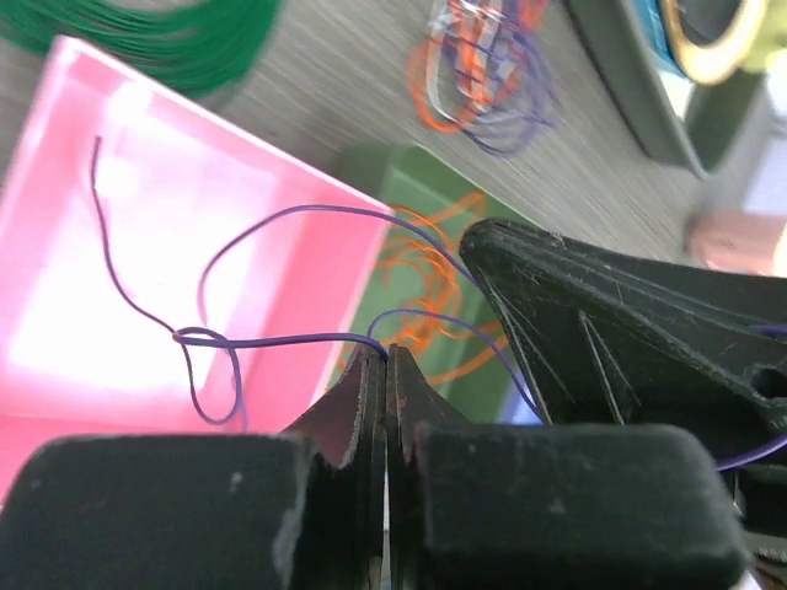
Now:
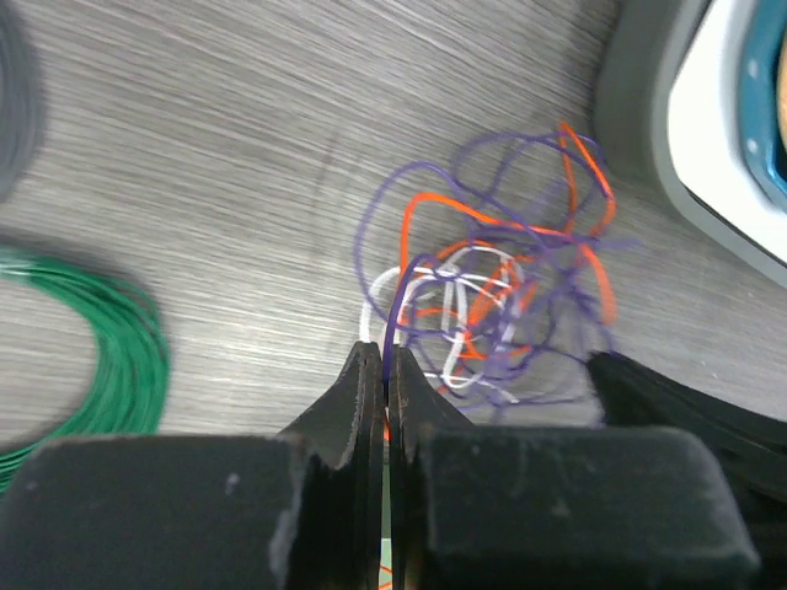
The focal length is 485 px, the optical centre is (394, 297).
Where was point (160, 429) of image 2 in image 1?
[258, 60]
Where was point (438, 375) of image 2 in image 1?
[449, 109]
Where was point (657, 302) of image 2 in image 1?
[571, 116]
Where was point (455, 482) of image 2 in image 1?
on the gripper
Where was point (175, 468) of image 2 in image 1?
on the gripper
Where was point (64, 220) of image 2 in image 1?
out of view
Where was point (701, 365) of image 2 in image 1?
[590, 185]
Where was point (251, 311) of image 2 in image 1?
out of view
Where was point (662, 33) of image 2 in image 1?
out of view
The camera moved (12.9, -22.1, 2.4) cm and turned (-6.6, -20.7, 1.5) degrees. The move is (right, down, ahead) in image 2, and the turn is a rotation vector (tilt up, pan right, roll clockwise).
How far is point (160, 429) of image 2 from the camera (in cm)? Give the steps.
Same point in image 1: (258, 60)
Lens distortion: small
With the camera's turn undone = (258, 60) rotated by (6.6, 20.7, -1.5) degrees = (427, -2)
Shift in y = -2 - 429 = -431 px
Pixels from centre = -2 - 297 = -299 px
Depth = (focal length · move down - pixels from centre · move ahead) / shift = (485 · (-22.1) - (-299) · 2.4) / (-431) = (-10718.5 - (-717.6)) / (-431) = -10000.9 / (-431) = 23.2 cm
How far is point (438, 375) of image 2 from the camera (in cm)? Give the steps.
Same point in image 1: (449, 109)
Lens distortion: small
With the camera's turn undone = (449, 109) rotated by (6.6, 20.7, -1.5) degrees = (646, 9)
Shift in y = 9 - 375 = -366 px
Pixels from centre = 9 - 297 = -288 px
Depth = (focal length · move down - pixels from centre · move ahead) / shift = (485 · (-22.1) - (-288) · 2.4) / (-366) = (-10718.5 - (-691.2)) / (-366) = -10027.3 / (-366) = 27.4 cm
